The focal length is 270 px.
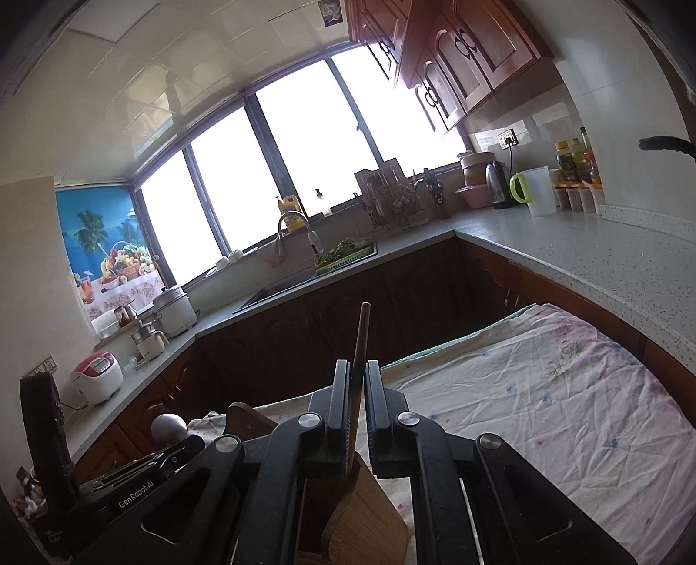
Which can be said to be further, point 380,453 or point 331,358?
point 331,358

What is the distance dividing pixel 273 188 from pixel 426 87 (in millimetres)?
1233

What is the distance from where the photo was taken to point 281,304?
1200mm

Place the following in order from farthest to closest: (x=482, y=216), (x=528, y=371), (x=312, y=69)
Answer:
(x=312, y=69)
(x=482, y=216)
(x=528, y=371)

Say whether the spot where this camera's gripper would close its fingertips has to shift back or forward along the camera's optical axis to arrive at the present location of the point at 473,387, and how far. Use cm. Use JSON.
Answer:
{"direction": "forward", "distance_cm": 18.8}

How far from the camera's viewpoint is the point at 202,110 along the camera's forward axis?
4.814ft

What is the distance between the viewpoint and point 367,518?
0.12 m

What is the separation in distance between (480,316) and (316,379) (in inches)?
33.58

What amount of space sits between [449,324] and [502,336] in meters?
0.83

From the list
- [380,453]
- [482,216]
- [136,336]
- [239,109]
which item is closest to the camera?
[380,453]

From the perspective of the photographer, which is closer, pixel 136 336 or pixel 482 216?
pixel 482 216

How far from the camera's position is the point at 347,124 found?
1570mm

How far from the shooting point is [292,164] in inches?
66.19

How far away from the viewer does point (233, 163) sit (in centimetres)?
169.8

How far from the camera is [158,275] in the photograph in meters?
1.86

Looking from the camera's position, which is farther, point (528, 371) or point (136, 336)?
point (136, 336)

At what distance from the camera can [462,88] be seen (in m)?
0.79

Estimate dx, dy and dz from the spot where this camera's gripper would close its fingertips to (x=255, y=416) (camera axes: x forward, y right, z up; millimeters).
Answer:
(21, -63, -38)

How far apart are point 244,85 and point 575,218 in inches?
86.51

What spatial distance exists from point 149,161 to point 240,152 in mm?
969

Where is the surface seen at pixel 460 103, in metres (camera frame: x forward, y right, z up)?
(0.863, 0.464, 0.846)

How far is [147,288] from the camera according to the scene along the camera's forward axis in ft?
5.57

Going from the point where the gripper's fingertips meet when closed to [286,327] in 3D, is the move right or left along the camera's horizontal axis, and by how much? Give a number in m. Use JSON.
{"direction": "left", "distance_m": 0.317}

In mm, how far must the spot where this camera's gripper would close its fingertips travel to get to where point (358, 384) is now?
14

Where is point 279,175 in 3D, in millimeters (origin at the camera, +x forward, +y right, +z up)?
(1698, -522, 866)

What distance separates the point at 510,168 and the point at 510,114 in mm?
326

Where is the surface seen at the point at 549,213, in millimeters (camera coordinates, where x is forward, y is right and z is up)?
(694, 662, 288)
